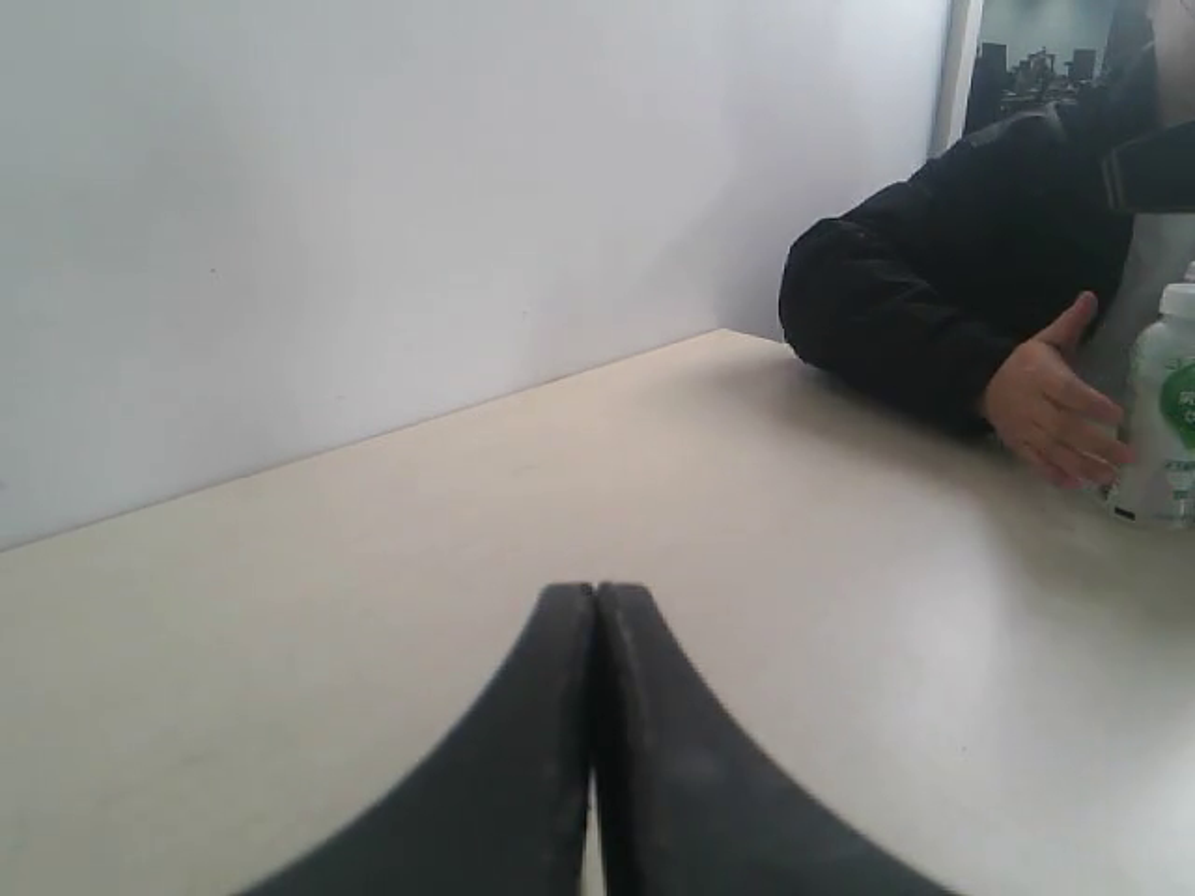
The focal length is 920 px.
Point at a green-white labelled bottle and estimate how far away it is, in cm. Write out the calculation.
Pixel: (1162, 413)
Endpoints: (1151, 323), (1151, 523)
Size in the image = 523 - 323 = 200 px
Physical size: about 13.8 cm
Distance = focal length * physical size / size in the image = 920 * 13.8 / 200 = 63.5 cm
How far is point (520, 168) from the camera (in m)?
0.81
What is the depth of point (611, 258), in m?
0.94
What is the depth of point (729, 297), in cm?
111.3
